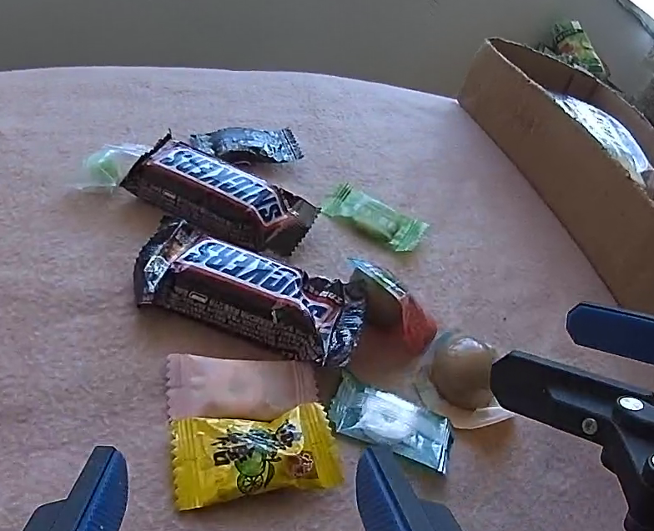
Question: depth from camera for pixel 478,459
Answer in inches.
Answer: 6.5 in

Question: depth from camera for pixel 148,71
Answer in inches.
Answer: 11.3 in

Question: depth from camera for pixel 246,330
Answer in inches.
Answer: 6.6 in

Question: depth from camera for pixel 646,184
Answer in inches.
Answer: 13.1 in

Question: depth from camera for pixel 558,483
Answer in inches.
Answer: 6.6 in

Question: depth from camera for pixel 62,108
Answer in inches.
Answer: 9.3 in

